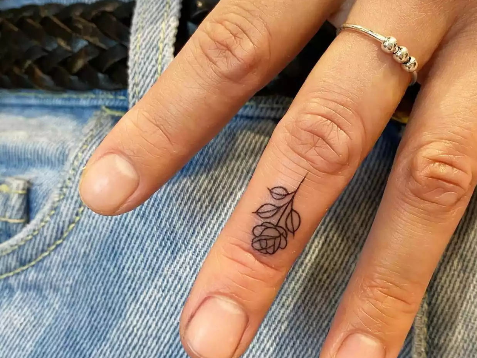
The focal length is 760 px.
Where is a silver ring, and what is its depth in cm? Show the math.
Position in the image: (389, 48)
Edges: (344, 23), (417, 68)
Apparent size = sqrt((417 - 344)**2 + (68 - 23)**2) = 86 px
Actual size ~ 2.0 cm
Distance = focal length * actual size / apparent size = 760 * 2.0 / 86 = 17.7 cm
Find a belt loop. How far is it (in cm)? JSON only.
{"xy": [155, 27], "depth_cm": 18.9}
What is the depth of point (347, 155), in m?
0.17
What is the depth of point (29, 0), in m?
0.21
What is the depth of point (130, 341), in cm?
18.4
